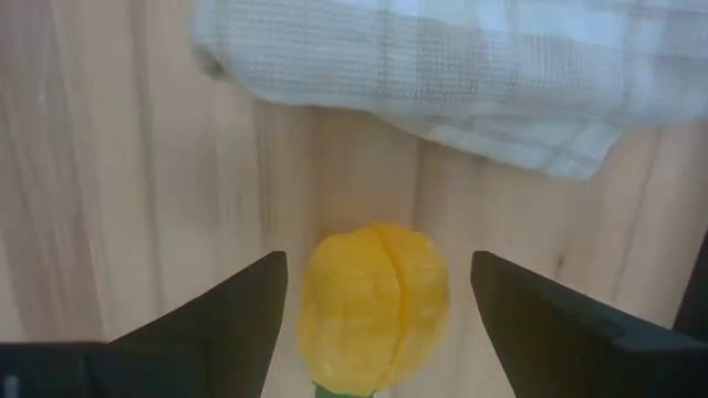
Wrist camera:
depth reading for the yellow pepper at pixel x=374, y=310 = 3.9 in
the cloth at pixel x=517, y=79 from fingertips, gripper axes = Right by 1.4 in, up by 2.1 in and forward by 0.3 in
gripper aim correction toward the yellow pepper at pixel x=374, y=310 = Left by 0.2 in and down by 0.3 in
